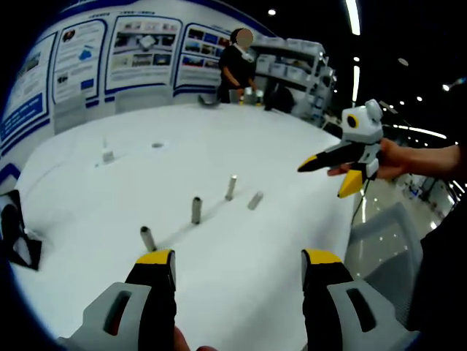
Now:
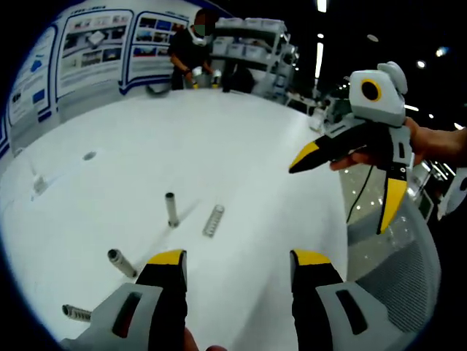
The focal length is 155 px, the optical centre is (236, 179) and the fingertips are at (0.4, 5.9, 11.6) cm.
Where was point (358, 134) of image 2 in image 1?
[345, 150]
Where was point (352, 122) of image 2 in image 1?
[343, 143]
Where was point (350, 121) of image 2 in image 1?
[342, 142]
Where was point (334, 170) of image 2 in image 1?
[329, 175]
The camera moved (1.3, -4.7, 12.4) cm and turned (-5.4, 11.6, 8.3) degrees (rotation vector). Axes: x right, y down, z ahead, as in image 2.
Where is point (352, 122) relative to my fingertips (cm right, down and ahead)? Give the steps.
Match in image 1: (343, 143)
Lens distortion: too large to triangulate
Depth by eye ≈ 15.0 cm
Right of the camera ≈ 15.2 cm
Down from the camera ≈ -7.4 cm
From the fingertips = (right, down, depth) − fingertips = (15.2, -7.4, 15.0) − (0.4, 5.9, 11.6) = (14.8, -13.3, 3.4) cm
If I closed now, would that point be between the fingertips? no
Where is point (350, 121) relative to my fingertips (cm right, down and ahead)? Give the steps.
Match in image 1: (342, 142)
Lens distortion: too large to triangulate
Depth by eye ≈ 15.4 cm
Right of the camera ≈ 15.2 cm
Down from the camera ≈ -7.7 cm
From the fingertips = (right, down, depth) − fingertips = (15.2, -7.7, 15.4) − (0.4, 5.9, 11.6) = (14.8, -13.6, 3.8) cm
If I closed now, would that point be between the fingertips? no
